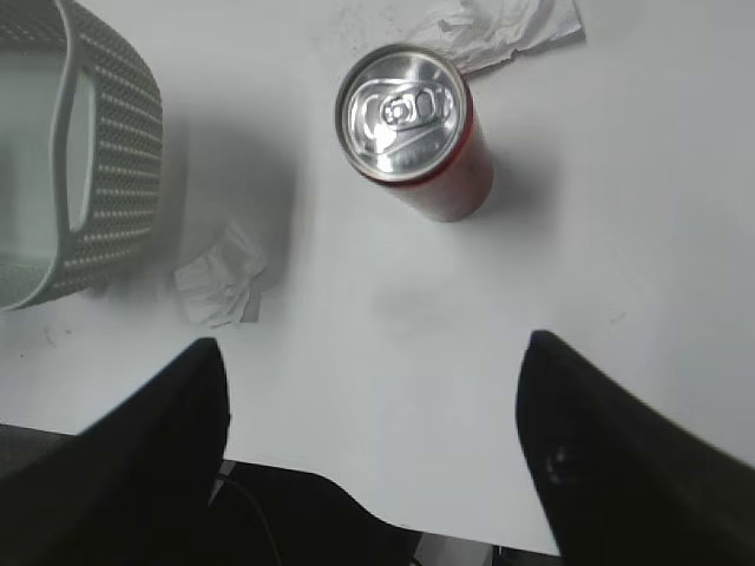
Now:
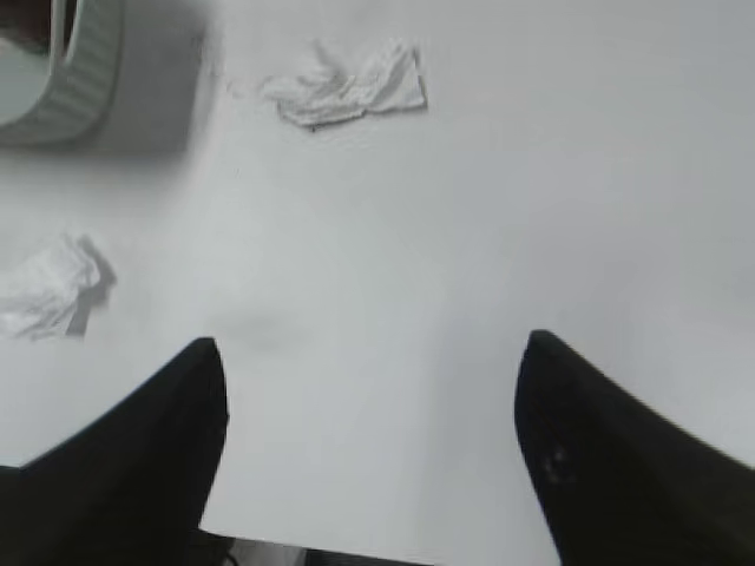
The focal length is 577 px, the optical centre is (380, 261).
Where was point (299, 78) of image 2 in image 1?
[440, 23]
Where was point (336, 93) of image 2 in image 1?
[481, 38]
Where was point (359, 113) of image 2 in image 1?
[508, 56]
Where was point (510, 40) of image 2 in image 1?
out of view
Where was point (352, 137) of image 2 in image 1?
[502, 84]
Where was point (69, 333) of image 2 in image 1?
[243, 320]
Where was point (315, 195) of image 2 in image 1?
hidden
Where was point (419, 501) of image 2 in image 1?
hidden
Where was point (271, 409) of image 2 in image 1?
[444, 387]
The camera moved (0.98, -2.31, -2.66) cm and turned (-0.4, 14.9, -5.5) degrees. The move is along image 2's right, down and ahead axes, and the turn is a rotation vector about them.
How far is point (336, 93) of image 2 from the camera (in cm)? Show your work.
In image 1: (481, 38)
Lens distortion: small
Corrected for the turn = (481, 38) rotated by (0.4, -14.9, 5.5) degrees = (351, 40)
Parallax in y = 40 - 93 = -53 px
Pixels from centre = 40 - 261 = -221 px
Depth = (focal length × move down - pixels from centre × move ahead) / parallax = (577 × (-2.31) - (-221) × (-2.66)) / (-53) = (-1332.87 - 587.86) / (-53) = -1920.73 / (-53) = 36.2 cm
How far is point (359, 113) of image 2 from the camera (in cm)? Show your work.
In image 1: (508, 56)
Lens distortion: small
Corrected for the turn = (508, 56) rotated by (0.4, -14.9, 5.5) degrees = (375, 63)
Parallax in y = 63 - 113 = -50 px
Pixels from centre = 63 - 261 = -198 px
Depth = (focal length × move down - pixels from centre × move ahead) / parallax = (577 × (-2.31) - (-198) × (-2.66)) / (-50) = (-1332.87 - 526.68) / (-50) = -1859.55 / (-50) = 37.2 cm
